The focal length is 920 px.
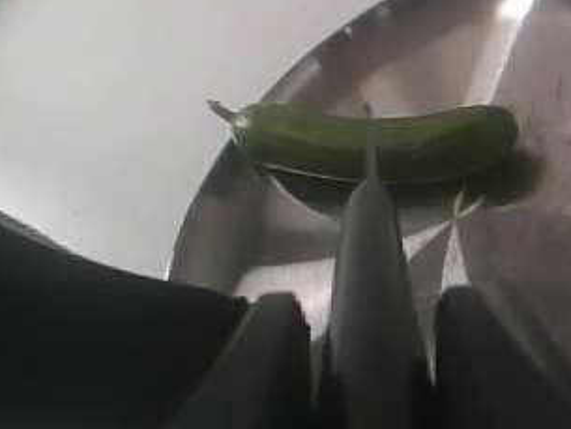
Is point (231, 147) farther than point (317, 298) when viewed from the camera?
Yes

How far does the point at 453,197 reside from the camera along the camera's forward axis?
36.2 cm

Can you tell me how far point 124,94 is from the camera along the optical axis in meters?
0.563

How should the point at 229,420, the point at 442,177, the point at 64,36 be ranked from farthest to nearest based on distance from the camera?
the point at 64,36, the point at 442,177, the point at 229,420

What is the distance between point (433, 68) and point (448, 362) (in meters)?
0.332

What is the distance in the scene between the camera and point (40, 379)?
195 millimetres

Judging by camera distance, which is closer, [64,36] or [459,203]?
[459,203]

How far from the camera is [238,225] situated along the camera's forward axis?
1.368ft

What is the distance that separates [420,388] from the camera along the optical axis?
0.093 m

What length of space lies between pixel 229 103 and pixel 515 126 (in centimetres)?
19.0

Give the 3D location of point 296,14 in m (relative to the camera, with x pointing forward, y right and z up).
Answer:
(0.510, 0.006, 0.112)

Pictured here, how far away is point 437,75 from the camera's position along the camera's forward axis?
40.8 cm

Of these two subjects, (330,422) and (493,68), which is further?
(493,68)

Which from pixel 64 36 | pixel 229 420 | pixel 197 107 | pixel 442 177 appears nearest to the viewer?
pixel 229 420

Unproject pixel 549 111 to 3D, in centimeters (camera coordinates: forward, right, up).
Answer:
(35.9, 10.5, 4.1)

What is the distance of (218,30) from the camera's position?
0.546m

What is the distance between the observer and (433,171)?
356 mm

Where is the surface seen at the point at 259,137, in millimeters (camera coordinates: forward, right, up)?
(408, -12, 34)

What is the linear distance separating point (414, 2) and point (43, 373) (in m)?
0.288

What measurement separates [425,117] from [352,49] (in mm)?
88

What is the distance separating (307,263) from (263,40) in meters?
0.173

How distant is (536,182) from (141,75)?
0.296m

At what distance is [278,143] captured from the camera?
0.401 meters
